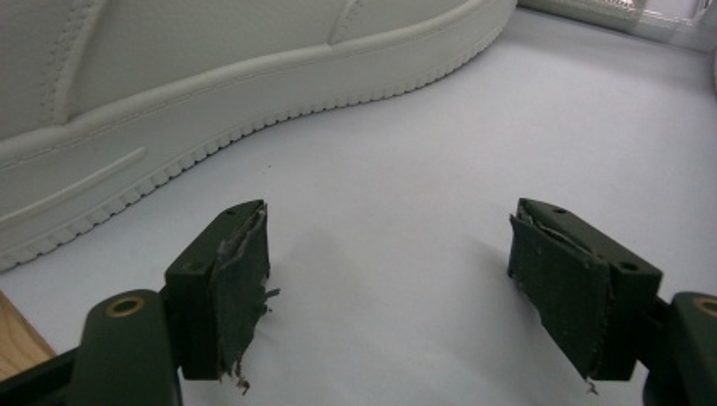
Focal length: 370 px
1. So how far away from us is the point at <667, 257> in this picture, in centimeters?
10.9 cm
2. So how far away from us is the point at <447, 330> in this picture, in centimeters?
9.6 cm
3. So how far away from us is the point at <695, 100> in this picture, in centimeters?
15.4 cm
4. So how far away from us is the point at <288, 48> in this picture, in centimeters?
12.0 cm
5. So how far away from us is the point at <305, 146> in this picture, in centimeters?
14.0 cm
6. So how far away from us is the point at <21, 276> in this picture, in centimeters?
9.6 cm
